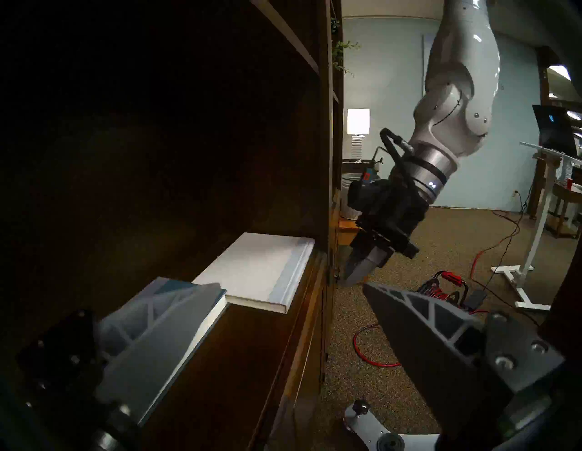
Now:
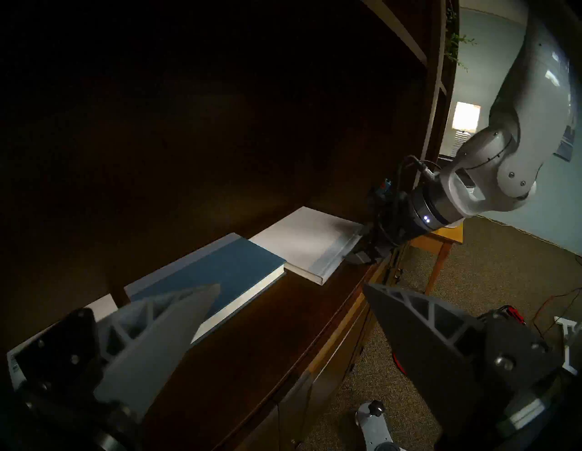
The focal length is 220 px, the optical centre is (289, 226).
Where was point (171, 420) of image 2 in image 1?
out of view
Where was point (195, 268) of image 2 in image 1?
hidden
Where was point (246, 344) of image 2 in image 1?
[210, 394]
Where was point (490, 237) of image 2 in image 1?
hidden
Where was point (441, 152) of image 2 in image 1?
[343, 157]
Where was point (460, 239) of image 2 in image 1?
hidden
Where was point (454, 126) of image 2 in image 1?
[349, 132]
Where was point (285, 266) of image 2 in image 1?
[228, 301]
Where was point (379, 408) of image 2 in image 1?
[364, 406]
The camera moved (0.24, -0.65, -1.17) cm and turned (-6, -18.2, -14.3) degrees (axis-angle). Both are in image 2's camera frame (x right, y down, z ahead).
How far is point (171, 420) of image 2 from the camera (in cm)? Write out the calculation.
Match in image 1: out of view, so can't triangulate
Estimated depth ≈ 20.3 cm
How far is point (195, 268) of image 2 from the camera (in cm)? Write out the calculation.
Match in image 1: hidden, so can't triangulate
Estimated depth ≈ 38.8 cm
